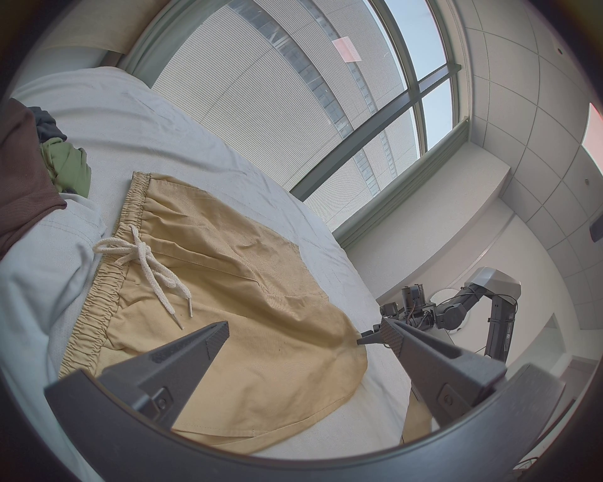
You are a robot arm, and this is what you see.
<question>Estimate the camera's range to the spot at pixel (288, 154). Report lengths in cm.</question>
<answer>119.6 cm.</answer>
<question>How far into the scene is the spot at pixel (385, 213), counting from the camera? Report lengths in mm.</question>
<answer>2005 mm.</answer>
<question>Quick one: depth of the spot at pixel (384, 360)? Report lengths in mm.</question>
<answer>468 mm.</answer>
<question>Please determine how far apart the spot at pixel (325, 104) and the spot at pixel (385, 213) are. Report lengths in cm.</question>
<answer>152.4 cm.</answer>
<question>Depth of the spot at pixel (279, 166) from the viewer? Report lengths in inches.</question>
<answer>48.7 in.</answer>
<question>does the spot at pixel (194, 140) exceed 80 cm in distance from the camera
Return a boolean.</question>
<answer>False</answer>
